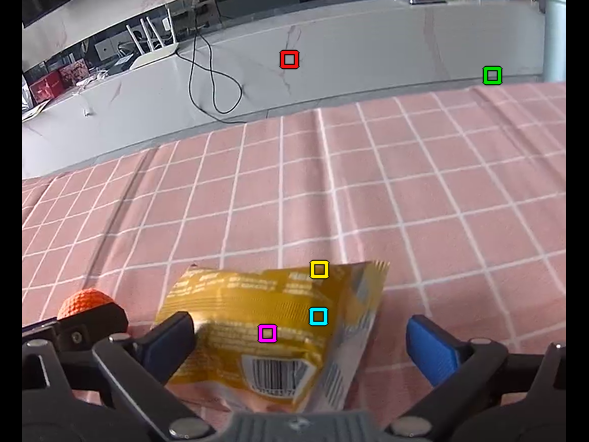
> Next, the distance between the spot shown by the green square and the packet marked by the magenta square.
The distance is about 1456 mm.
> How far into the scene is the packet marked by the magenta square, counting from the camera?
137 mm.
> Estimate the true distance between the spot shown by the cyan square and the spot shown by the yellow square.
It comes to 24 mm.
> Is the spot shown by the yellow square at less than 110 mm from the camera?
No
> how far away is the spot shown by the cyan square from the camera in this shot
The depth is 140 mm.
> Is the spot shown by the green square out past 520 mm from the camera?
Yes
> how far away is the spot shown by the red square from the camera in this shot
Approximately 1228 mm.
